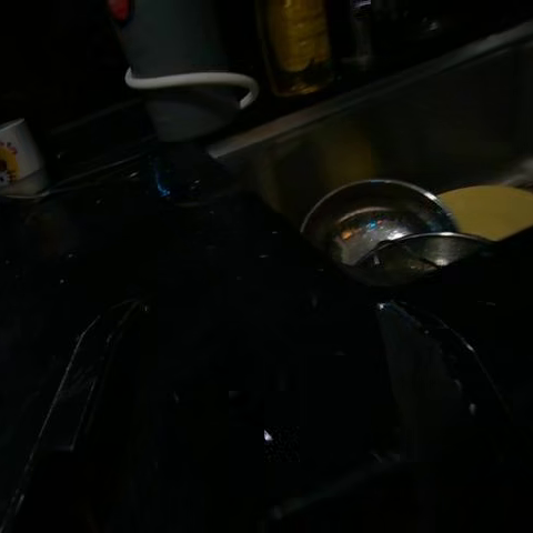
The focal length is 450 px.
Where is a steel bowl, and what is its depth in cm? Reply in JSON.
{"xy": [400, 261], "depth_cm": 42.0}
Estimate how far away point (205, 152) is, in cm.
46.8
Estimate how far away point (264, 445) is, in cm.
14.9
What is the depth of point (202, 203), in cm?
35.4
